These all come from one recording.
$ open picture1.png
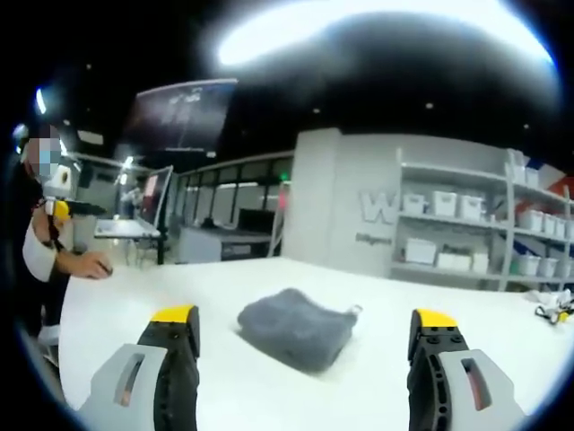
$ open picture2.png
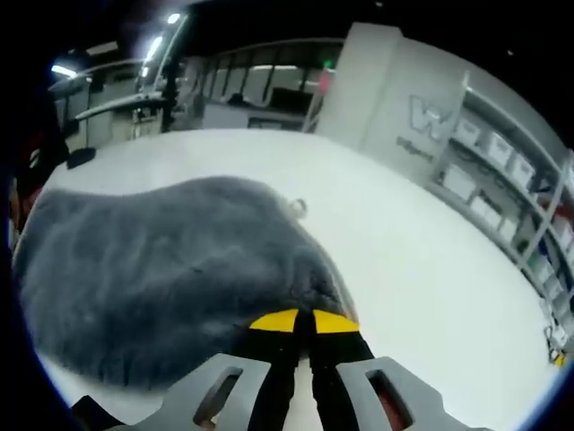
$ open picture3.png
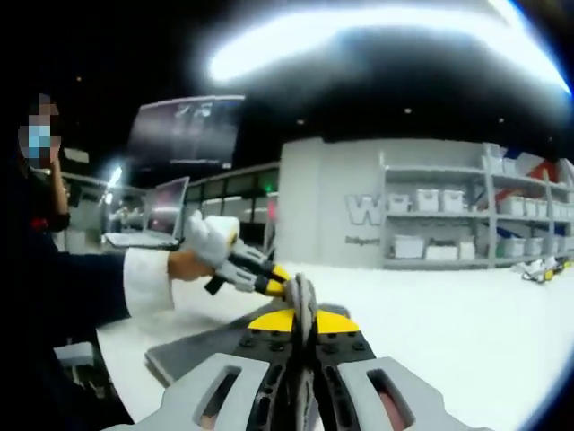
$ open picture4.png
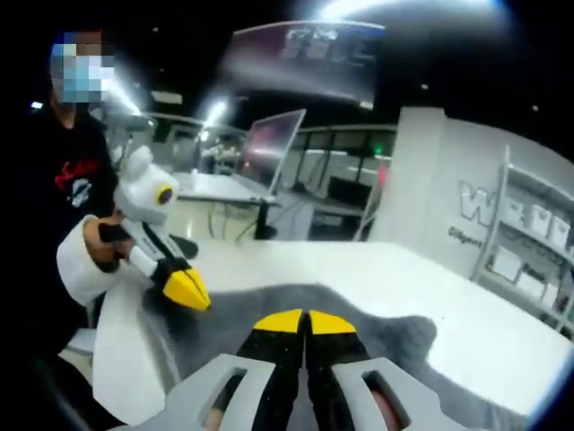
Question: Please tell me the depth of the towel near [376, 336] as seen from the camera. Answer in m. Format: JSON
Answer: {"estimate_m": 0.23}

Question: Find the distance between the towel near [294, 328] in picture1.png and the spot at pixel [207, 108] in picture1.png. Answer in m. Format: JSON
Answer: {"estimate_m": 0.76}

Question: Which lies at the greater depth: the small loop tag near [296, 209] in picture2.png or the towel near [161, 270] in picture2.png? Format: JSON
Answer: {"estimate": "small loop tag"}

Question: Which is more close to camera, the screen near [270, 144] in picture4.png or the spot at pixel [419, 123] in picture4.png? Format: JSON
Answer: {"estimate": "screen near [270, 144] in picture4.png"}

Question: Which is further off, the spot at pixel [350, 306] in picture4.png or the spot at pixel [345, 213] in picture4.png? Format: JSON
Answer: {"estimate": "spot at pixel [345, 213] in picture4.png"}

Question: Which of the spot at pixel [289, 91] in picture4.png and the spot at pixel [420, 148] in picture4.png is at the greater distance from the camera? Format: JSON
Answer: {"estimate": "spot at pixel [420, 148] in picture4.png"}

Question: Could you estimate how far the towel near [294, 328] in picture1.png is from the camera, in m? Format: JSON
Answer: {"estimate_m": 0.30}

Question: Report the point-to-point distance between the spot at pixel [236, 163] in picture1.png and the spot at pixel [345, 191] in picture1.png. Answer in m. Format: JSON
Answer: {"estimate_m": 3.01}

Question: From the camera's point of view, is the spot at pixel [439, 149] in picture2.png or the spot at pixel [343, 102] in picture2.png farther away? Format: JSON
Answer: {"estimate": "spot at pixel [343, 102] in picture2.png"}

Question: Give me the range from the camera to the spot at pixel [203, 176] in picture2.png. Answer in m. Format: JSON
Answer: {"estimate_m": 0.26}

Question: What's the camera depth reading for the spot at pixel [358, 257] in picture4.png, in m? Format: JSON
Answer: {"estimate_m": 0.61}

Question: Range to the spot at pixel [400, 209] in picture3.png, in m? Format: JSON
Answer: {"estimate_m": 2.07}

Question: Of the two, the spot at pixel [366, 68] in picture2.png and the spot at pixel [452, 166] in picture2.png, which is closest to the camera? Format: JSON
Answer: {"estimate": "spot at pixel [452, 166] in picture2.png"}

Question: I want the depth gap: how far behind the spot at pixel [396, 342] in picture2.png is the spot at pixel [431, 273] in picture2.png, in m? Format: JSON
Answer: {"estimate_m": 0.09}

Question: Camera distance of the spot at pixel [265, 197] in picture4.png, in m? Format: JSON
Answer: {"estimate_m": 0.46}

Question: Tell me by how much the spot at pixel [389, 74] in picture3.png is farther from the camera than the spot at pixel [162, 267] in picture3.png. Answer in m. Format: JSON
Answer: {"estimate_m": 1.31}

